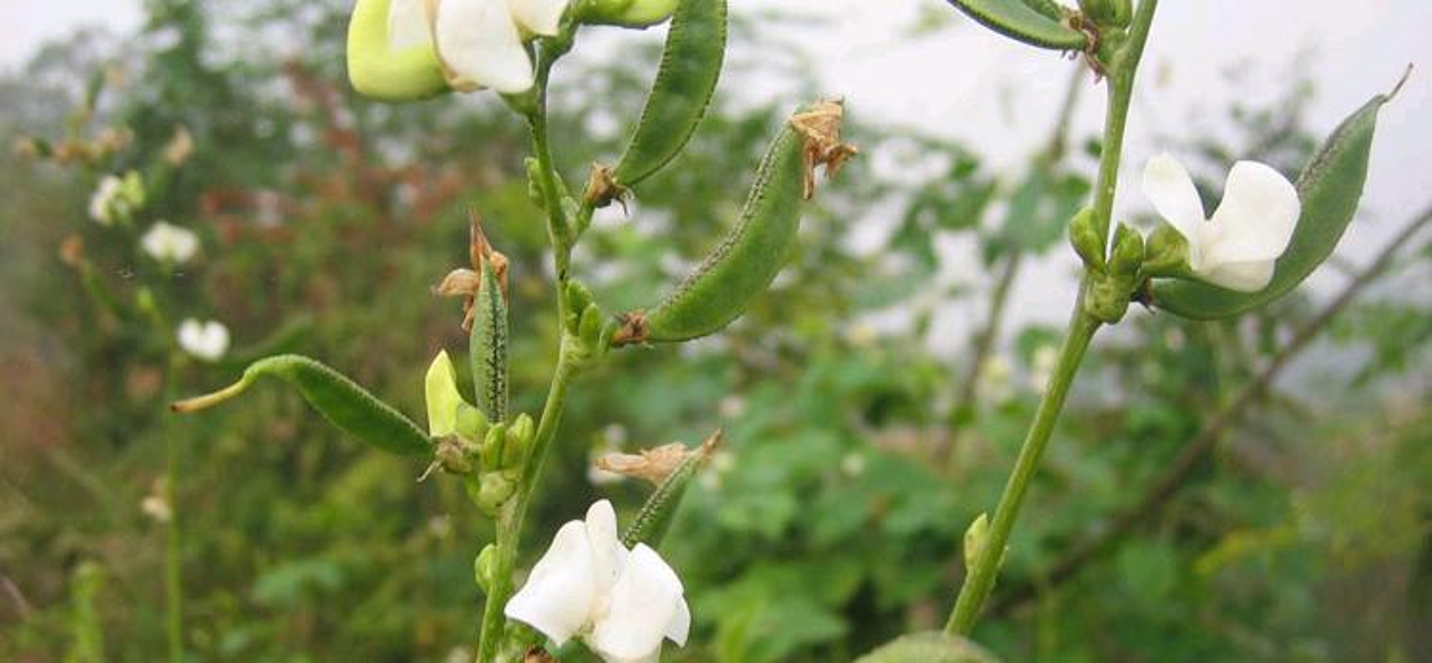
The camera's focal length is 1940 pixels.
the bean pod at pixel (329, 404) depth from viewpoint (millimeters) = 270
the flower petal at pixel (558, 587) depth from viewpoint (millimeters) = 261
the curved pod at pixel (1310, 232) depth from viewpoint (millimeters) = 289
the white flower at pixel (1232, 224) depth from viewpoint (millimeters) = 277
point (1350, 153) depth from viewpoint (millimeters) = 287
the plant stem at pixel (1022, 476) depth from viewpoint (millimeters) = 281
